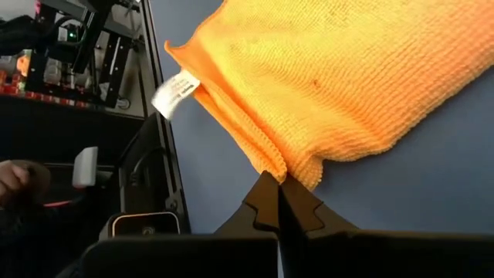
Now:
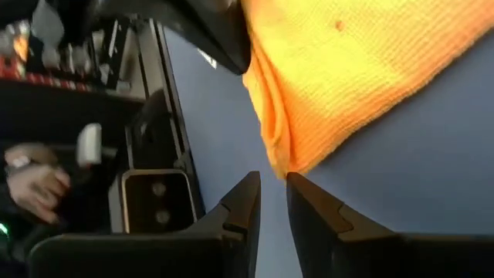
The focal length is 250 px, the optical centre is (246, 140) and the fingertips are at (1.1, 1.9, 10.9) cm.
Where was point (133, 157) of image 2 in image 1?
[125, 201]
